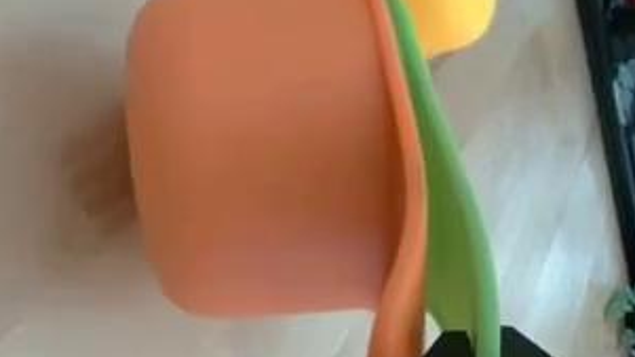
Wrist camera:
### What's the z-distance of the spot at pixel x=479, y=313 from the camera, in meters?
Around 0.093m

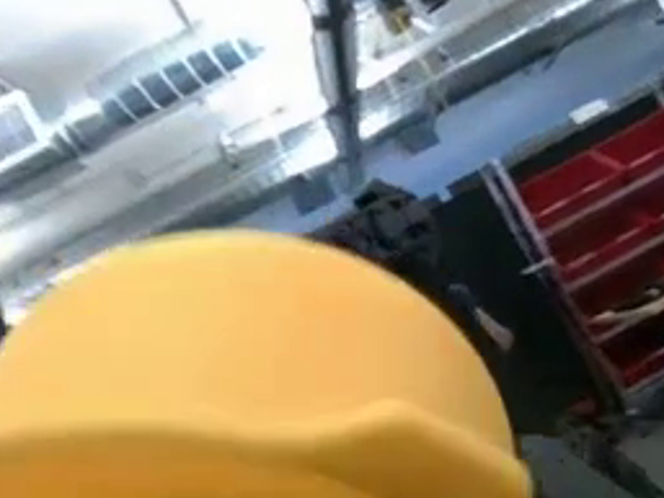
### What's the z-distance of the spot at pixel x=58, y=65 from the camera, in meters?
Around 4.137m

